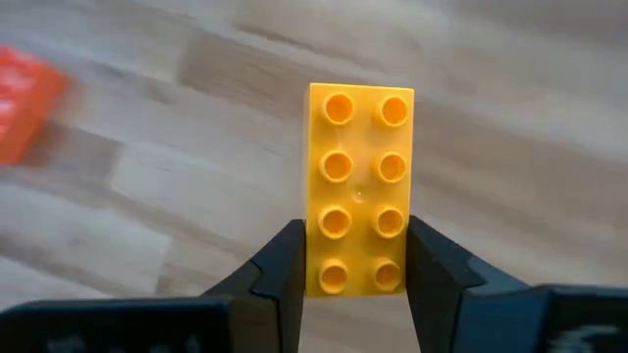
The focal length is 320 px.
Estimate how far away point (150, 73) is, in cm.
19.9
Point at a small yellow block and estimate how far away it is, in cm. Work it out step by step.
Pixel: (360, 114)
Endpoints: (355, 295), (361, 86)
Size in the image = √((361 − 355)² + (295 − 86)²) = 209 px
True size ≈ 6.0 cm
Depth = focal length × true size / size in the image = 320 × 6.0 / 209 = 9.2 cm
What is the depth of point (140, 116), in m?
0.20
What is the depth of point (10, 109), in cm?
17.8
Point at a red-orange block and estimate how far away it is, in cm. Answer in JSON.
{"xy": [33, 83], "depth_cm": 18.2}
